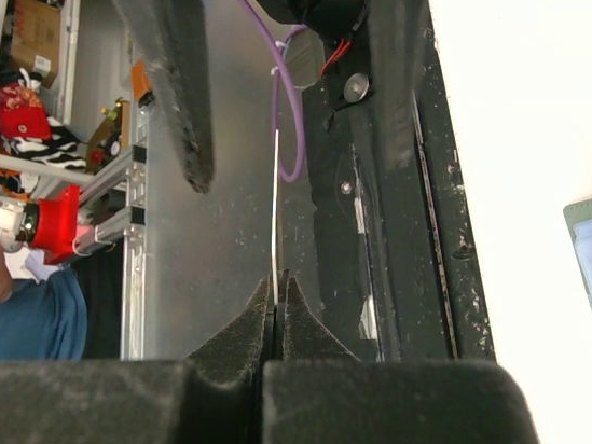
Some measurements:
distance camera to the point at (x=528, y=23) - 12.5 in
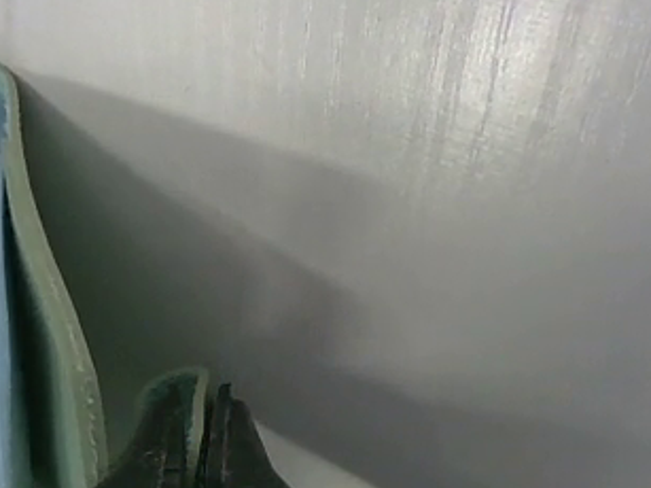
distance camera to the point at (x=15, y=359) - 5.7 in
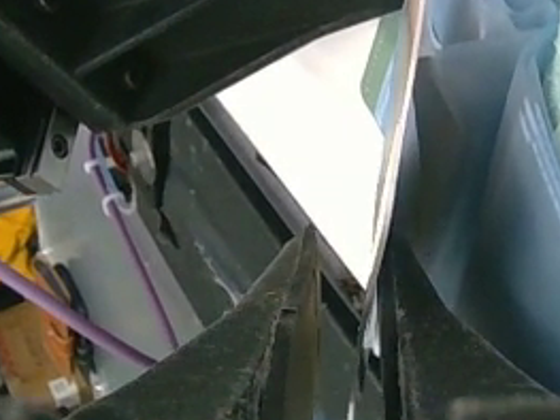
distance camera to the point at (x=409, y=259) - 5.1 in
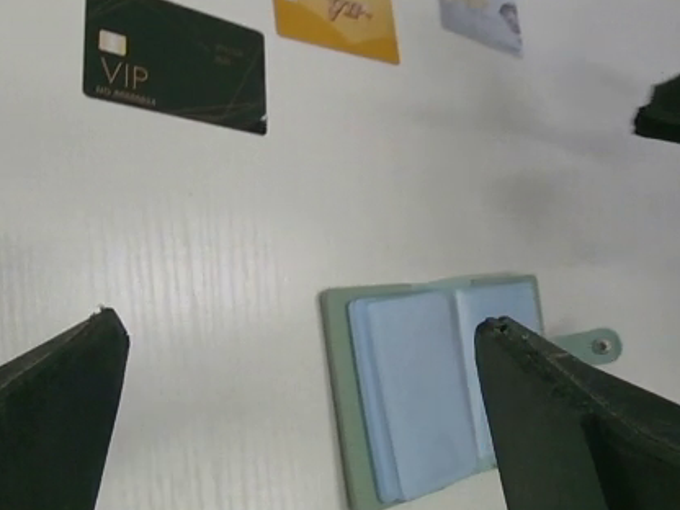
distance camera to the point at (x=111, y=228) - 9.6 in
